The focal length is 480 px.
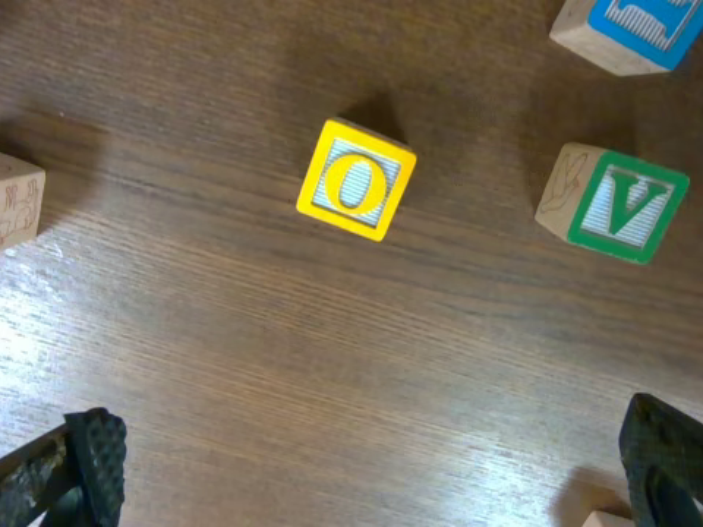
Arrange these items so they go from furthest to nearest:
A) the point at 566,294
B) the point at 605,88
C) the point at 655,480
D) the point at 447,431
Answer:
the point at 447,431 → the point at 566,294 → the point at 605,88 → the point at 655,480

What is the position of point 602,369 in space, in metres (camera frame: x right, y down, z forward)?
(0.107, 0.045, 0.200)

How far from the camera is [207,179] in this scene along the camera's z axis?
0.596 ft

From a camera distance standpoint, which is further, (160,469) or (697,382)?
(160,469)

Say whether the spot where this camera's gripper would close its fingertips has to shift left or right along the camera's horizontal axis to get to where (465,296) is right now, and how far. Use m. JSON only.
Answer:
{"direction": "right", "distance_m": 0.046}

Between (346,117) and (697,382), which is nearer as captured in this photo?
(346,117)

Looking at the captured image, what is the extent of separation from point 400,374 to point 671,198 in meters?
0.120

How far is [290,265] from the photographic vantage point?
0.628 feet

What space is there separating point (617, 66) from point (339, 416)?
17.3 centimetres

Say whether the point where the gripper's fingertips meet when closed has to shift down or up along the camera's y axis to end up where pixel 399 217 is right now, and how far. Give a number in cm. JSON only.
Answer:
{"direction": "up", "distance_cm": 5.2}

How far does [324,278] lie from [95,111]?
0.105 metres

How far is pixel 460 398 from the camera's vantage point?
208 millimetres

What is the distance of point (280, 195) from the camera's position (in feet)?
0.599

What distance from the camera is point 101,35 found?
16.7 centimetres

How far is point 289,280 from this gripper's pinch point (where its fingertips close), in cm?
10.5

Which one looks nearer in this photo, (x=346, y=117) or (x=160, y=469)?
(x=346, y=117)

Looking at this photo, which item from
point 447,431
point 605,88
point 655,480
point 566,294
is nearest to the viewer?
point 655,480

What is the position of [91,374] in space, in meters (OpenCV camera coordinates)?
(-0.116, 0.049, 0.211)

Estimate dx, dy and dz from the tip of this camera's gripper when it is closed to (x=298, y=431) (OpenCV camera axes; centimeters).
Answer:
(-2.5, 4.2, 12.2)

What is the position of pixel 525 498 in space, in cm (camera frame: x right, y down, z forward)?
(8.2, 11.2, 22.3)

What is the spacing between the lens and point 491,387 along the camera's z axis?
0.673ft

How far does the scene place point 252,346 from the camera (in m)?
0.204

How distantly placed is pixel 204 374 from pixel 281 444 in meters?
0.049

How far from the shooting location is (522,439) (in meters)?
0.213

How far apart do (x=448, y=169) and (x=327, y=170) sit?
5.3 centimetres

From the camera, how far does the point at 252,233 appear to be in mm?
188

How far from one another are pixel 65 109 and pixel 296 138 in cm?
8.6
